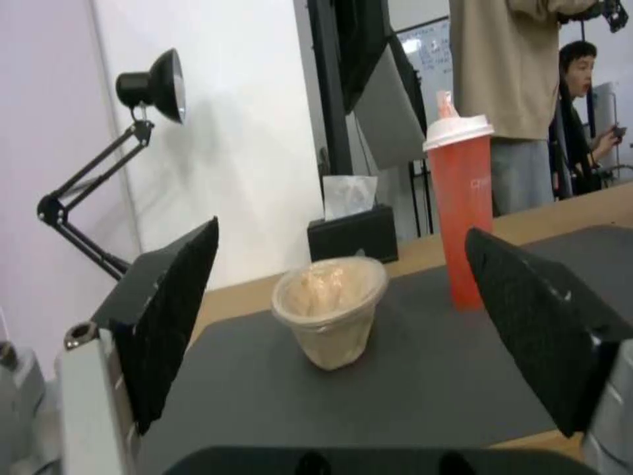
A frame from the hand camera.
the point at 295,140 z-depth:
879mm
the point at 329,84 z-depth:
1000mm
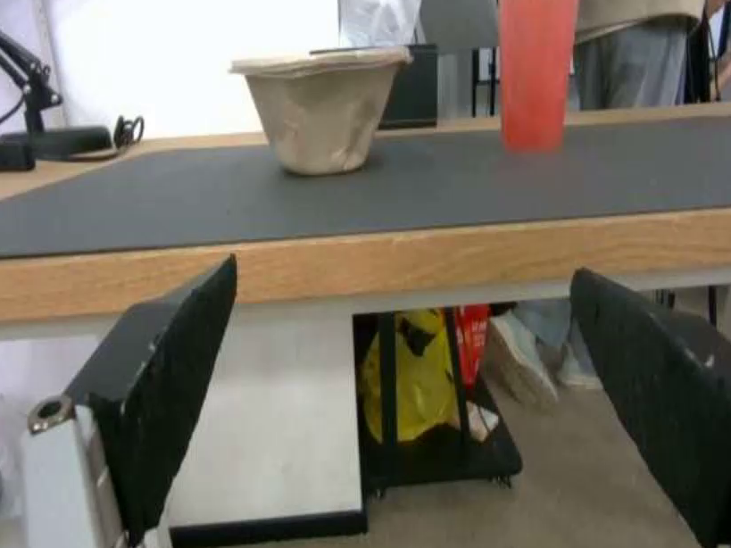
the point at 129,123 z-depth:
730mm
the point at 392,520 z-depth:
1106mm
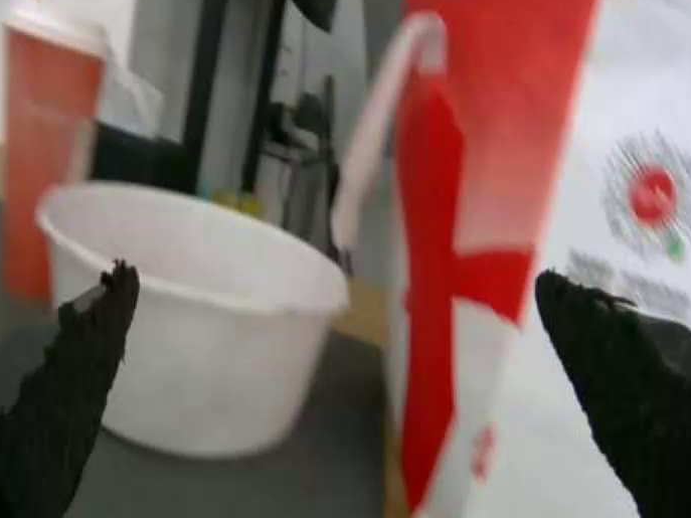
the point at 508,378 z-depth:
243mm
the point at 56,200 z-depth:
351mm
